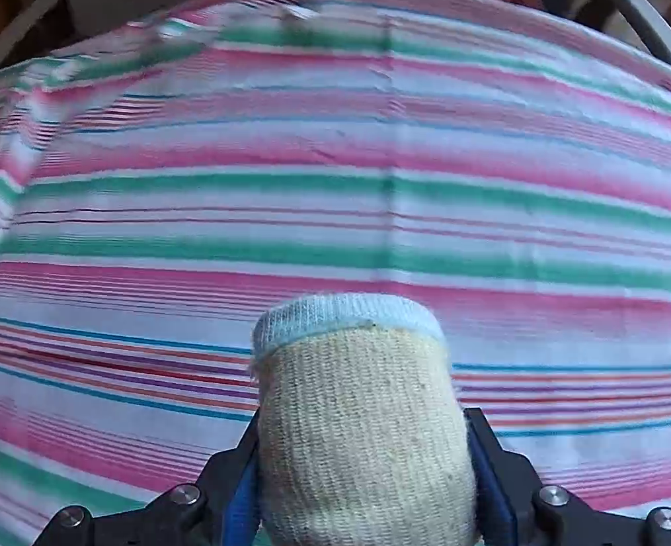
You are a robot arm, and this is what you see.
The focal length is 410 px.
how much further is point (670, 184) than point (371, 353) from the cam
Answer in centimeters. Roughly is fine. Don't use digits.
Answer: twelve centimetres
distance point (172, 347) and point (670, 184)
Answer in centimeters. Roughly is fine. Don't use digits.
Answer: thirty-four centimetres
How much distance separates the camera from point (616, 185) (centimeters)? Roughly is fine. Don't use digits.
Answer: twenty-two centimetres
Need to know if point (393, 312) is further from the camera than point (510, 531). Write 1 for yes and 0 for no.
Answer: 1
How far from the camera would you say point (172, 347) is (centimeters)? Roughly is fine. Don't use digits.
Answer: nineteen centimetres
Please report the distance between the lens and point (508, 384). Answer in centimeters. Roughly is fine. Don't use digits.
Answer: seventeen centimetres
